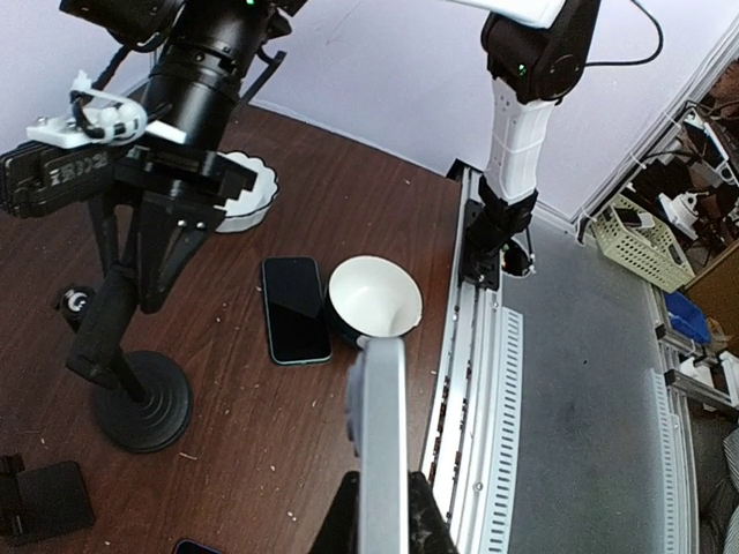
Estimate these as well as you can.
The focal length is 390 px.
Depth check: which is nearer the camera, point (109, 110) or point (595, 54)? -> point (109, 110)
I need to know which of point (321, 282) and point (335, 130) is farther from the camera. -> point (335, 130)
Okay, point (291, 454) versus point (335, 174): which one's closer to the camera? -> point (291, 454)
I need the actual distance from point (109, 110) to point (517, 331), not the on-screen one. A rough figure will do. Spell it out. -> fifty-six centimetres
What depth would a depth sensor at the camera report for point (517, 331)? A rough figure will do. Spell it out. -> fifty-six centimetres
